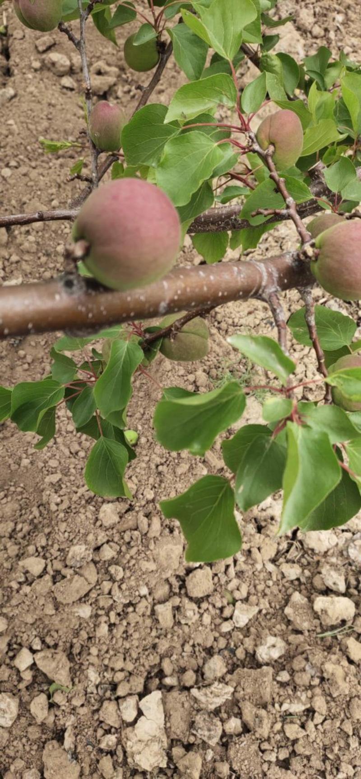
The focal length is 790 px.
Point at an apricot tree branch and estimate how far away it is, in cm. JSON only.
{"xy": [315, 338], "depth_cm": 40.6}
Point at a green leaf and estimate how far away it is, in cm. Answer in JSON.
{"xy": [307, 474], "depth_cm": 35.4}
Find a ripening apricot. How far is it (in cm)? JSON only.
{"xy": [128, 233], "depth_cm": 30.4}
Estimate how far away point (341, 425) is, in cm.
37.3
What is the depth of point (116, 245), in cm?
30.4
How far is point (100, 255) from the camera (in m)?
0.31
